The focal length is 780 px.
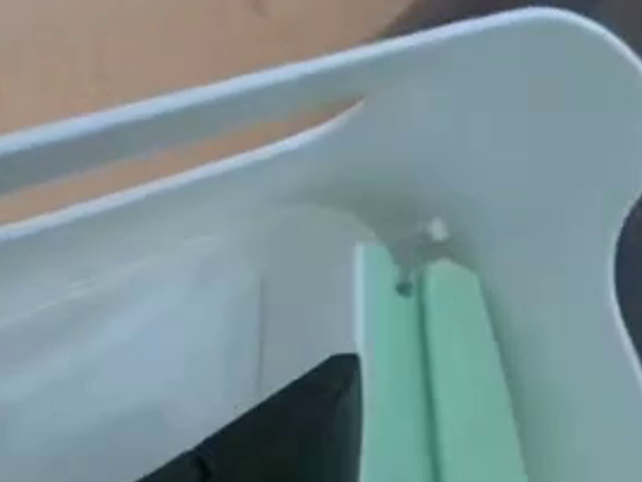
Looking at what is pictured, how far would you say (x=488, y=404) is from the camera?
4.63 inches

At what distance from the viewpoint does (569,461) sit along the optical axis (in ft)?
0.414

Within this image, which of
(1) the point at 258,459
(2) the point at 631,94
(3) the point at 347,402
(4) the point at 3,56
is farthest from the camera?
(4) the point at 3,56

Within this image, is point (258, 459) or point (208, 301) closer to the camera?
point (258, 459)

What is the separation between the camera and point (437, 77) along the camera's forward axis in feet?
0.398

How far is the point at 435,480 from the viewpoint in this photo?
0.367 ft

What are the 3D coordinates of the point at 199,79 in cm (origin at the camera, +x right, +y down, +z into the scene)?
(-2.2, -3.1, 15.3)

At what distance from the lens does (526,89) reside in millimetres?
121

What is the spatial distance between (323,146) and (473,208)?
2.8 centimetres

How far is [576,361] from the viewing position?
0.411ft

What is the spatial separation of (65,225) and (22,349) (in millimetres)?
20

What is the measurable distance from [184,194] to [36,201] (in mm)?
22

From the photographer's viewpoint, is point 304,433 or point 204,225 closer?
point 304,433

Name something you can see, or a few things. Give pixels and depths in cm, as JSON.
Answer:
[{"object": "green stapler", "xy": [449, 433], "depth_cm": 11.3}]

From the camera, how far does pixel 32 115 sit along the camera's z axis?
0.138 meters

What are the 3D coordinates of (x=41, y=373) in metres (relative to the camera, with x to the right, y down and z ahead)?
(-0.042, 0.021, 0.128)

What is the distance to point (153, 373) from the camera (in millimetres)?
135
